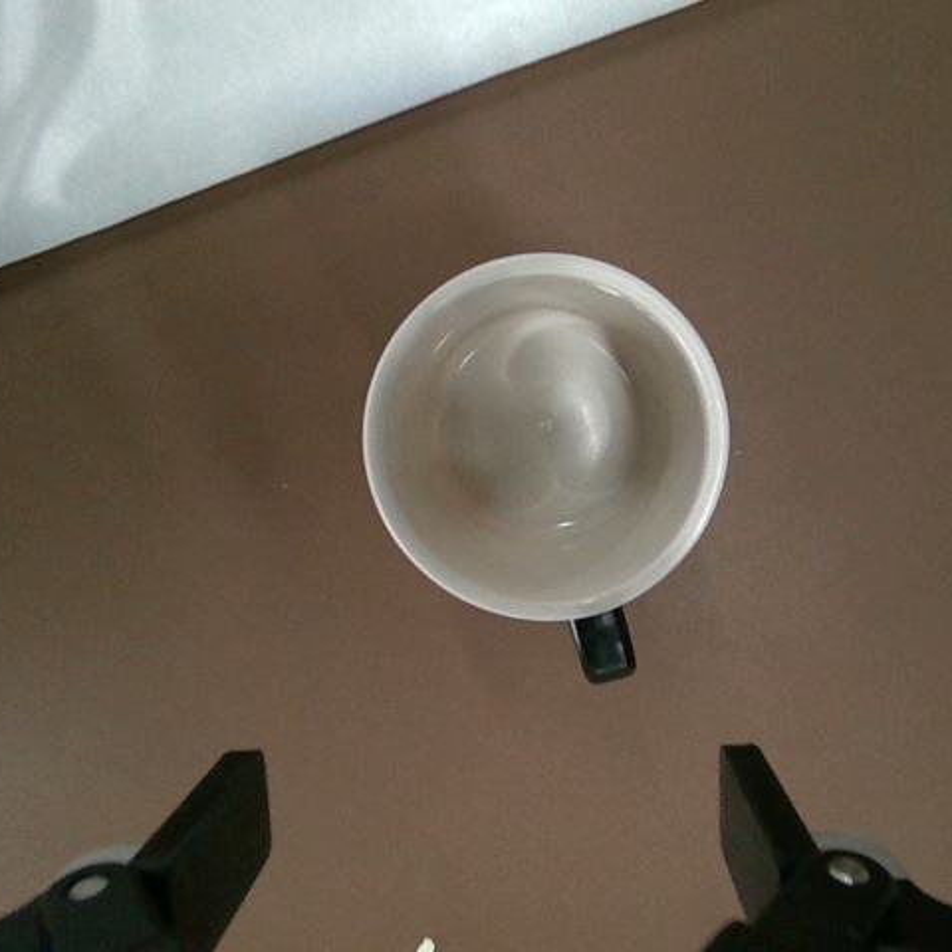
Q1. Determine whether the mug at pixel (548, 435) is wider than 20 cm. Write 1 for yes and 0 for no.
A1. 0

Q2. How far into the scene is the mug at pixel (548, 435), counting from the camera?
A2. roughly 11.2 in

